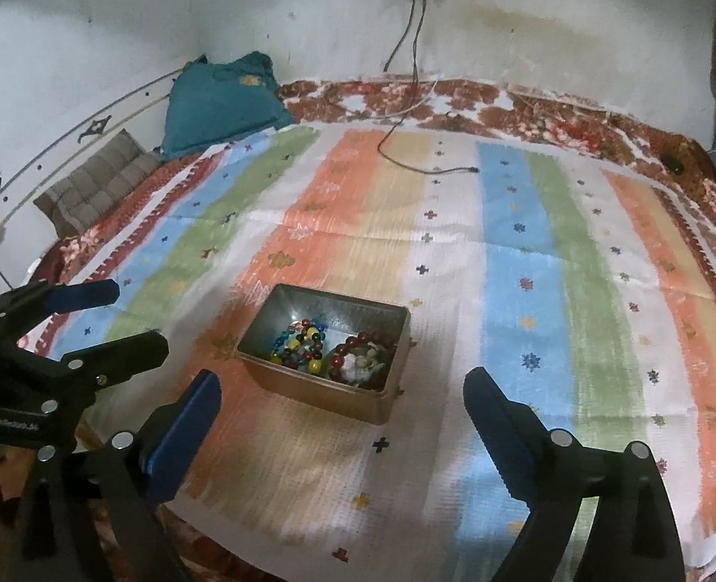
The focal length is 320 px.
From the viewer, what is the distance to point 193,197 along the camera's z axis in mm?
591

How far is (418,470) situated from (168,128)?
1086 mm

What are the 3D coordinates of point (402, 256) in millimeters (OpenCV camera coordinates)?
(59, -46, 421)

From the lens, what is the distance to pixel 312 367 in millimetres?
308

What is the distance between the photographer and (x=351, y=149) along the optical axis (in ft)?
2.110

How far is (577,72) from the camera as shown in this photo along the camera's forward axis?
64.8cm

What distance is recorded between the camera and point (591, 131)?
646 millimetres

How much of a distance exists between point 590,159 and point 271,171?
2.571ft

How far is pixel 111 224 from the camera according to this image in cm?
56.3

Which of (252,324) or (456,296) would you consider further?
(456,296)

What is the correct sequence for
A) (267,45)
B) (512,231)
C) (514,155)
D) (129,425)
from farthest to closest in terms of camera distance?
1. (267,45)
2. (514,155)
3. (512,231)
4. (129,425)

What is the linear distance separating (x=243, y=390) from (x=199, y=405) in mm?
235

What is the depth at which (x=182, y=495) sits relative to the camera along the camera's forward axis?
21.3cm

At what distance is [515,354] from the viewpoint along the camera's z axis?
305 mm

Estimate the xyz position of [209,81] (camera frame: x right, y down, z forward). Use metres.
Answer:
(-0.519, -0.746, 0.854)

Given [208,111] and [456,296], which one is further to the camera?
[208,111]

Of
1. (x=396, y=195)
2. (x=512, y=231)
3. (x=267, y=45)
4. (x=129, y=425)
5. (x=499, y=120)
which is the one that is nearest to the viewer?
(x=129, y=425)

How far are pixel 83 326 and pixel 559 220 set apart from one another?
80.2 cm

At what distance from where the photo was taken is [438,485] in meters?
0.225

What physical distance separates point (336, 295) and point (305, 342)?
7.0 cm

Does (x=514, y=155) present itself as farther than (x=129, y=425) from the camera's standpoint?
Yes

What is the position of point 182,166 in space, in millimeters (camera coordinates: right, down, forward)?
(-462, -330, 702)

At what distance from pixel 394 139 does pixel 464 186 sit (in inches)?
9.54
